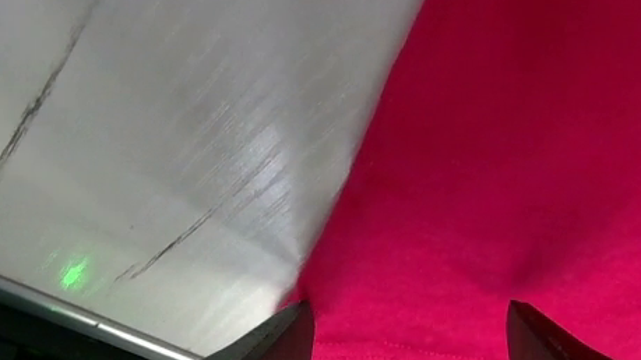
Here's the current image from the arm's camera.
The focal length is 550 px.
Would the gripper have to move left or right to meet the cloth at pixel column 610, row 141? right
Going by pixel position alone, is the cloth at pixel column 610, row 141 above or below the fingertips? above
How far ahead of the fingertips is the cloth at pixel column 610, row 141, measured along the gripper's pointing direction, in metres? 0.009 m
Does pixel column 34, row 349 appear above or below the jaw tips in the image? below
